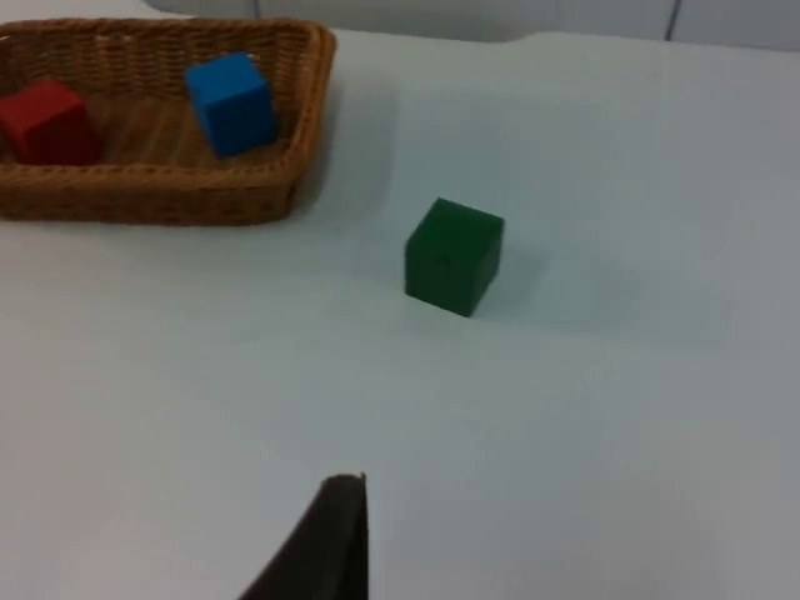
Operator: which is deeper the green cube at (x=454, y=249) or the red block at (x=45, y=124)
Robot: The red block
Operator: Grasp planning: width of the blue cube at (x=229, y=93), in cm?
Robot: Around 5.7 centimeters
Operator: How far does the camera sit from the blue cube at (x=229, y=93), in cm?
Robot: Around 55.1 centimeters
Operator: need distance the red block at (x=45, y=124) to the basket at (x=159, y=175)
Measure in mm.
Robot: Around 113 millimeters
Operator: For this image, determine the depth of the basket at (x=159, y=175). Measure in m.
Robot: Around 0.499 meters
